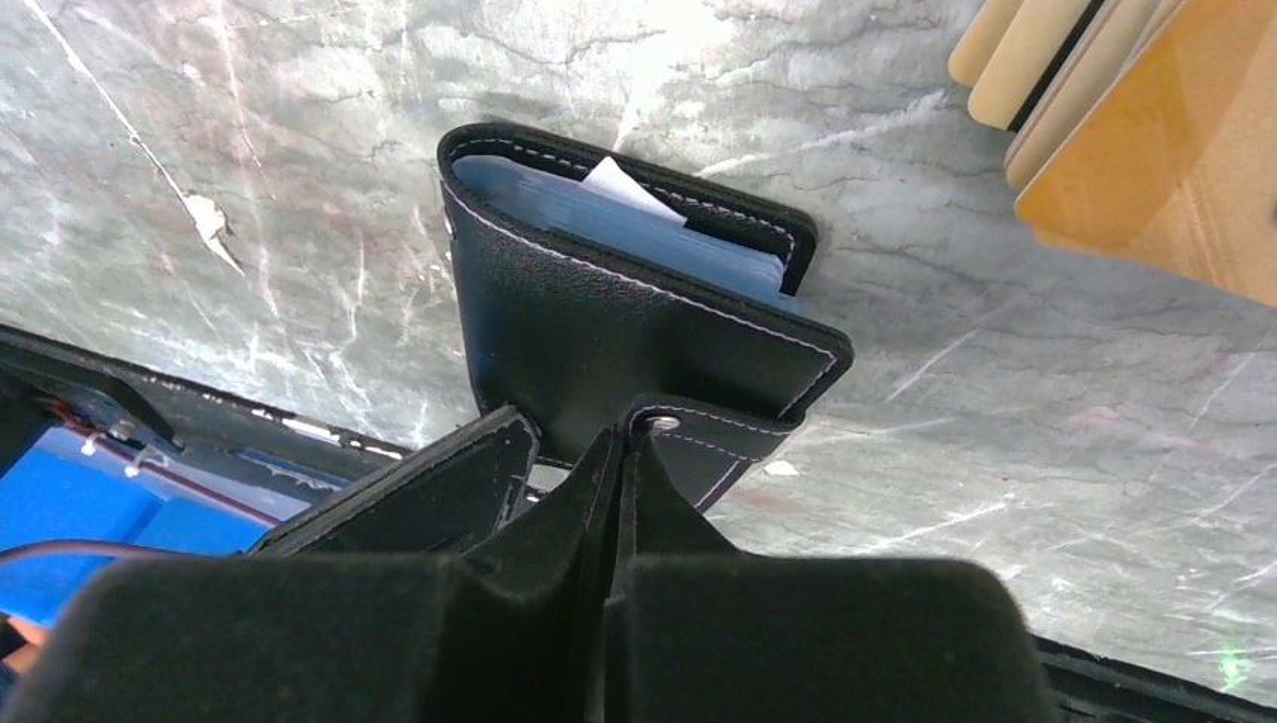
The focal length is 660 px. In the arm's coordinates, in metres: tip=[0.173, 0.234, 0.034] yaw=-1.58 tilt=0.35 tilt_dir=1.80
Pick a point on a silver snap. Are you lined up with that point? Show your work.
Silver snap: pixel (663, 422)
Going straight down, the gripper lands at: (641, 403)
Gap right in the picture ≈ 0.008 m
Gap up in the picture ≈ 0.006 m (measured in the arm's xy plane; from this camera angle, the point appears below the landing spot)
Picture right, in the arm's axes = (cos(yaw), sin(yaw)) = (cos(-1.58), sin(-1.58)) = (-0.009, -1.000)
Picture up, in the arm's axes = (-sin(yaw), cos(yaw)) = (1.000, -0.009)
Move = gap right × picture right + gap up × picture up = 0.008 × (-0.009, -1.000) + 0.006 × (1.000, -0.009) = (0.006, -0.008) m
Goal = tip + move = (0.173, 0.234) + (0.006, -0.008) = (0.179, 0.226) m
Distance to move = √(0.006² + (-0.008)²) = 0.010 m
Lined up (within 0.02 m)? 0.010 < 0.02, so yes
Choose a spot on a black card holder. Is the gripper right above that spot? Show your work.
Black card holder: pixel (609, 339)
Going straight down, the gripper lands at: (641, 403)
Gap right in the picture ≈ -0.006 m
Gap up in the picture ≈ 0.024 m
Picture right, in the arm's axes = (cos(yaw), sin(yaw)) = (cos(-1.58), sin(-1.58)) = (-0.009, -1.000)
Picture up, in the arm's axes = (-sin(yaw), cos(yaw)) = (1.000, -0.009)
Move = gap right × picture right + gap up × picture up = -0.006 × (-0.009, -1.000) + 0.024 × (1.000, -0.009) = (0.024, 0.006) m
Goal = tip + move = (0.173, 0.234) + (0.024, 0.006) = (0.197, 0.240) m
Distance to move = √(0.024² + 0.006²) = 0.025 m
Lined up (within 0.02 m)? 0.025 ≥ 0.02, so no
